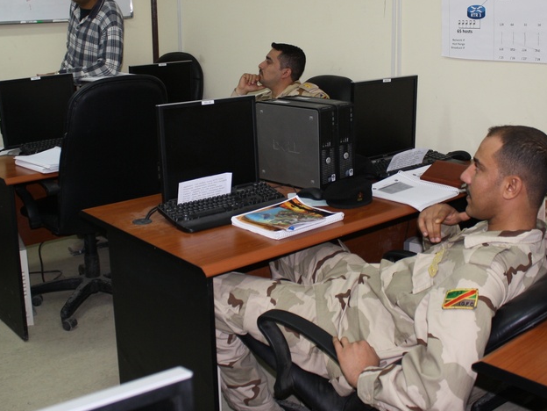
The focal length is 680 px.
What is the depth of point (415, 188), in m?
2.617
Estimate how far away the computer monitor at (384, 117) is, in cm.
313.7
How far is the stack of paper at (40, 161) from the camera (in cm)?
310.7
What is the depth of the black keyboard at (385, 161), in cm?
305.6
